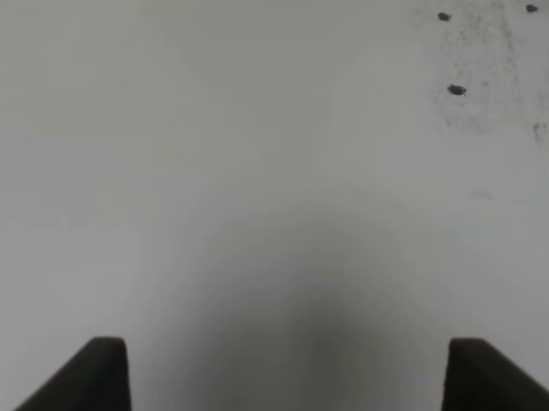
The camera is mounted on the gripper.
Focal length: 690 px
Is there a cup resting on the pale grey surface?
No, there is no cup on the surface.

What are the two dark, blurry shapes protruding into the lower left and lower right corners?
They appear to be the tips of the gripper's fingers.

Which of these two is further from the camera: the spot at pixel column 367, row 284, the spot at pixel column 377, row 44? Return JSON.
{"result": "spot at pixel column 377, row 44"}

How far does the camera sit from the bare tabletop at pixel column 187, row 143 (millimetres)? Return JSON.
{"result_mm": 389}

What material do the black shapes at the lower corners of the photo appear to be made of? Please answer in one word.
Plastic

